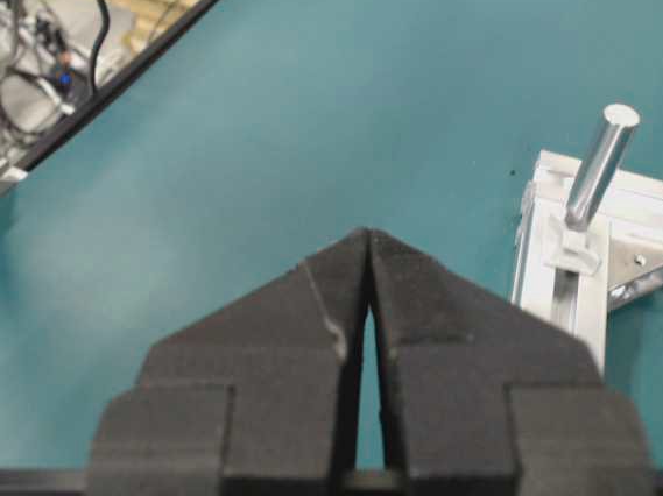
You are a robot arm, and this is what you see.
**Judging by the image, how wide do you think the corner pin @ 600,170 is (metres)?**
0.011 m

